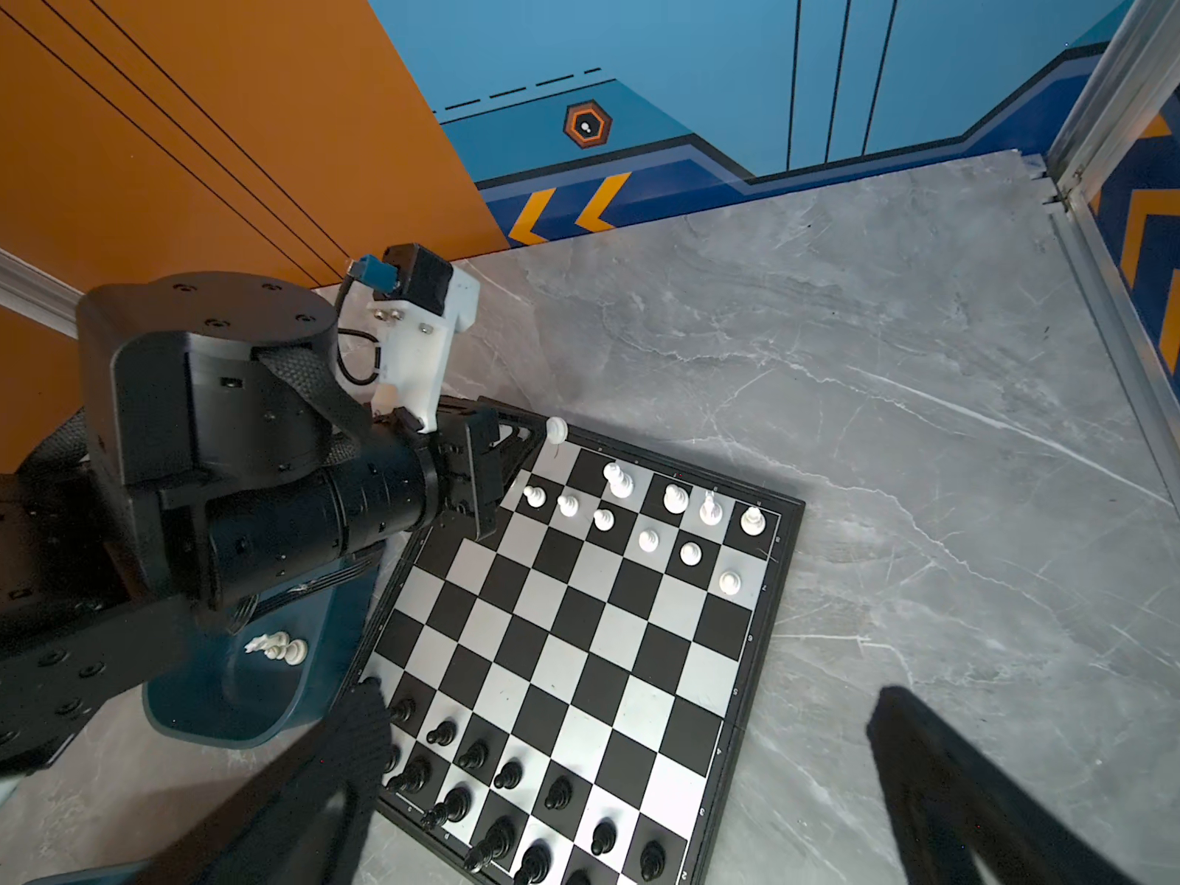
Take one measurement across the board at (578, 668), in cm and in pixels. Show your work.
True size ≈ 30.4 cm
Edge pixels: (387, 615), (746, 716)
Size in pixels = √((746 - 387)² + (716 - 615)²) = 373 px
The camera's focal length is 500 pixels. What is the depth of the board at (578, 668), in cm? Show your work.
Distance from the camera = focal length × true size / size in pixels = 500 × 30.4 / 373 = 40.8 cm
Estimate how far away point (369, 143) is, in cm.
48.3
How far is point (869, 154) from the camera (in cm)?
49.9
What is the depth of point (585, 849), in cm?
33.7
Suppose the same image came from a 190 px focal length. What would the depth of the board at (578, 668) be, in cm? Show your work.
Distance from the camera = focal length × true size / size in pixels = 190 × 30.4 / 373 = 15.5 cm
